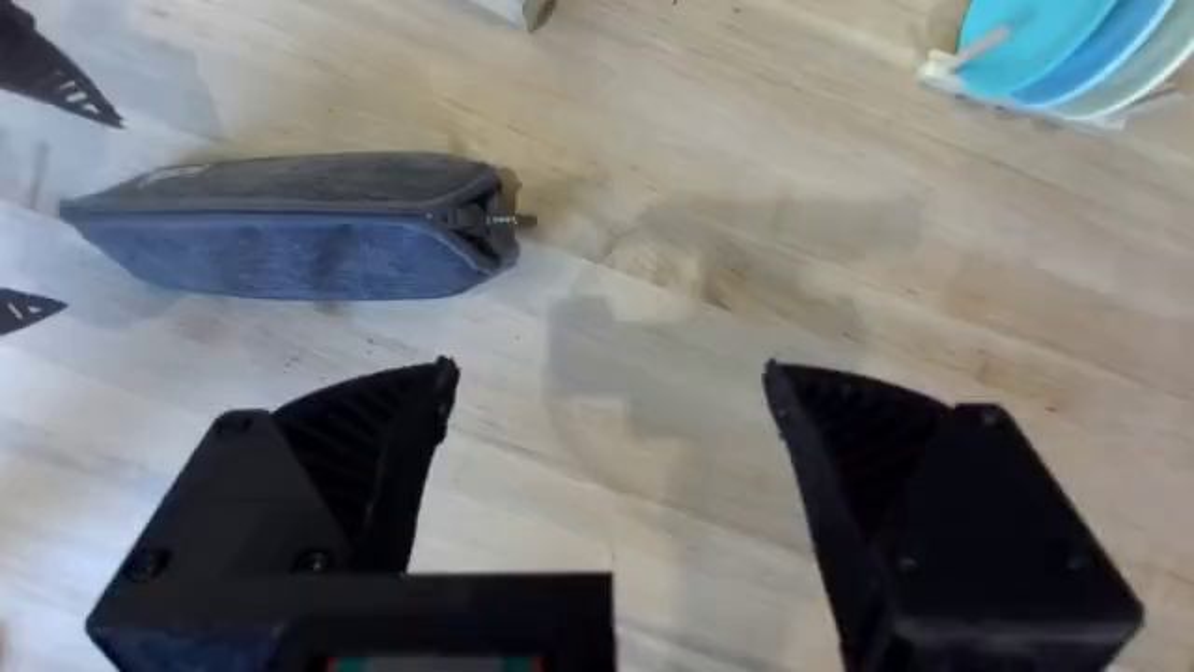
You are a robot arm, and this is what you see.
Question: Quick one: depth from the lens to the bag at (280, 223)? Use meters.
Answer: Approximately 0.349 meters

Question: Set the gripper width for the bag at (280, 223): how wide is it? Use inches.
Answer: Approximately 3.4 inches

